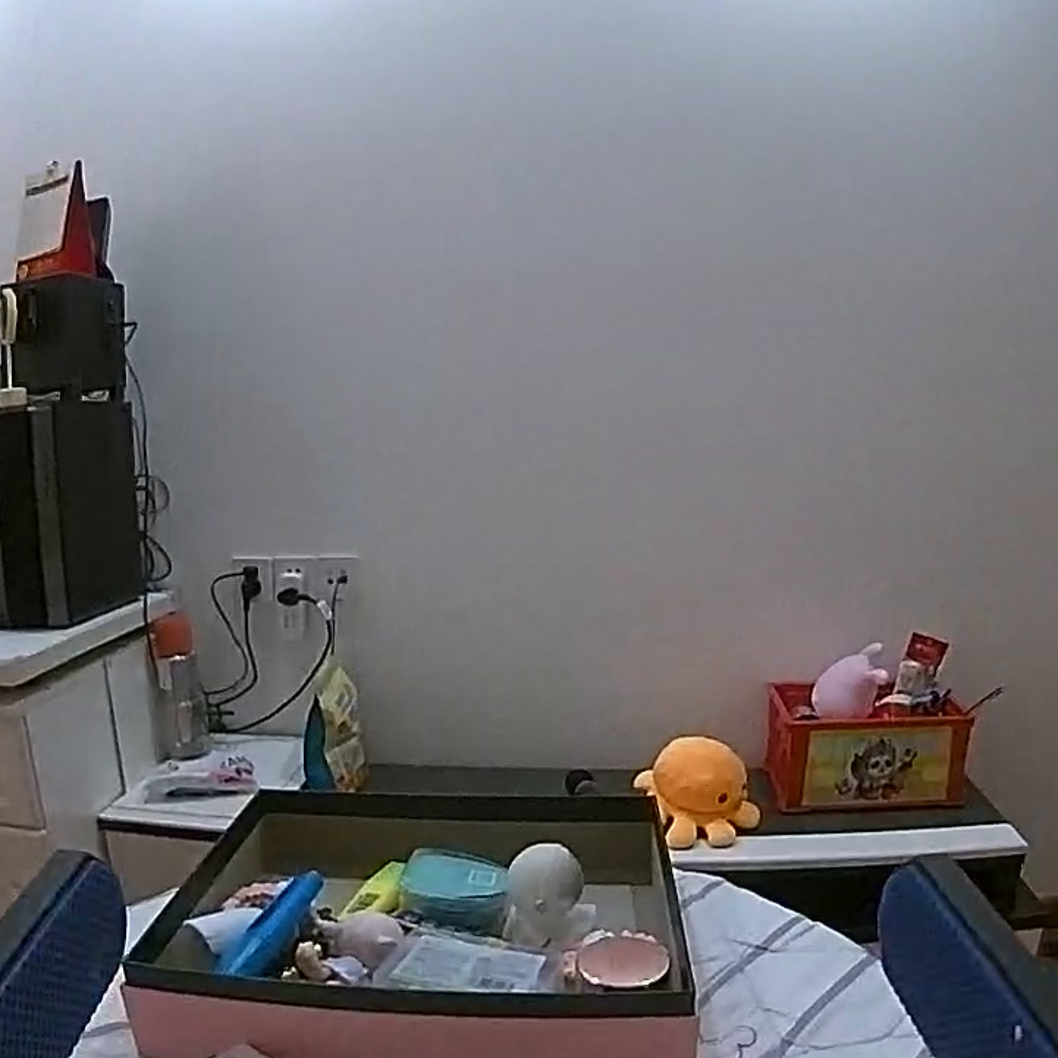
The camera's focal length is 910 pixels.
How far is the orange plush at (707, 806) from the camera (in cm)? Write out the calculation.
Actual span ≈ 18.1 cm
Endpoints: (669, 741), (730, 844)
Span in pixels = sqrt((730 - 669)^2 + (844 - 741)^2) = 120 px
Depth = focal length * actual span / span in pixels = 910 * 18.1 / 120 = 137.3 cm
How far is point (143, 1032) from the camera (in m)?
0.396
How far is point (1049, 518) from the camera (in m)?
1.448
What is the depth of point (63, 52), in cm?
149.3
